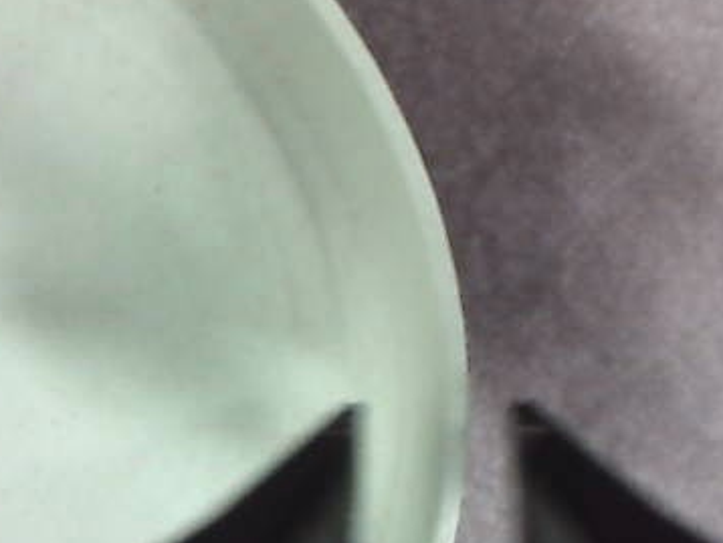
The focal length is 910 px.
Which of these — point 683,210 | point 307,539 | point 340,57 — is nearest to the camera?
point 307,539

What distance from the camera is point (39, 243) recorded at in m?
0.16

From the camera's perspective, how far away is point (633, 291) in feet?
0.52

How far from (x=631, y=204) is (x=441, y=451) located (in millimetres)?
54

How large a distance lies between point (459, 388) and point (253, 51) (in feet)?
0.20

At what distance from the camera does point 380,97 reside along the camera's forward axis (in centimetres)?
13.4

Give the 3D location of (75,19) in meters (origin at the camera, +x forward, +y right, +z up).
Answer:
(0.156, -0.047, 0.042)

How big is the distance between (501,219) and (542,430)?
2.01 inches

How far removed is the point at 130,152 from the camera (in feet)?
0.52

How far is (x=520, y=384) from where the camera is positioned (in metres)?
0.16

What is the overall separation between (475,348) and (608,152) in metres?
0.04

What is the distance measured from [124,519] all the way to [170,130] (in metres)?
0.07

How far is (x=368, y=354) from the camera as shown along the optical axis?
0.15 meters

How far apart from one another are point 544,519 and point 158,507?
0.08m

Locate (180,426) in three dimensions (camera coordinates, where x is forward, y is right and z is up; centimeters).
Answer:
(16.4, -3.1, -2.7)

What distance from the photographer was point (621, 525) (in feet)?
0.30

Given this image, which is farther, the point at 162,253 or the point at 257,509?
the point at 162,253

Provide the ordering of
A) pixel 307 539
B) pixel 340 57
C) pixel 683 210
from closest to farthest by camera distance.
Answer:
pixel 307 539 → pixel 340 57 → pixel 683 210

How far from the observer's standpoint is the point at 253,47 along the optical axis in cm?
14.5

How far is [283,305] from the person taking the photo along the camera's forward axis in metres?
0.16

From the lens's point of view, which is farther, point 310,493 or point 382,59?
point 382,59

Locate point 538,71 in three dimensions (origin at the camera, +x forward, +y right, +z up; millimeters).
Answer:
(156, 30, 35)

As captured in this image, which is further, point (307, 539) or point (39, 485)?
point (39, 485)
